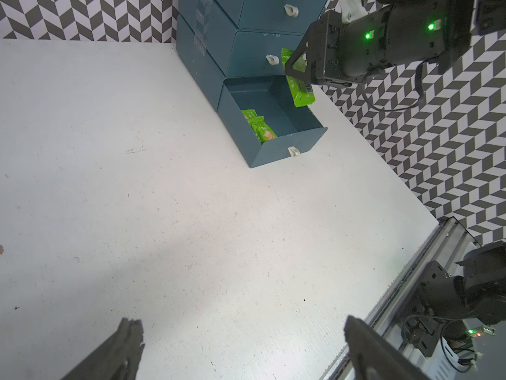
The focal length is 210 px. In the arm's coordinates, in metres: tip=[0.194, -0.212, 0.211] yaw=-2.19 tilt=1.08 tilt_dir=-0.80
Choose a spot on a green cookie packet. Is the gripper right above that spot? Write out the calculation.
Green cookie packet: pixel (302, 92)
Going straight down, the gripper lands at: (180, 341)
Gap right in the picture ≈ 0.145 m
Gap up in the picture ≈ 0.331 m
Picture right, in the arm's axes = (cos(yaw), sin(yaw)) = (cos(-2.19), sin(-2.19)) = (-0.580, -0.814)
Picture up, in the arm's axes = (-sin(yaw), cos(yaw)) = (0.814, -0.580)
Move = gap right × picture right + gap up × picture up = 0.145 × (-0.580, -0.814) + 0.331 × (0.814, -0.580) = (0.185, -0.310) m
New position = tip + move = (0.194, -0.212) + (0.185, -0.310) = (0.379, -0.522) m
Distance to move = √(0.185² + (-0.310)²) = 0.361 m
Lined up (within 0.02 m)? 0.361 ≥ 0.02, so no
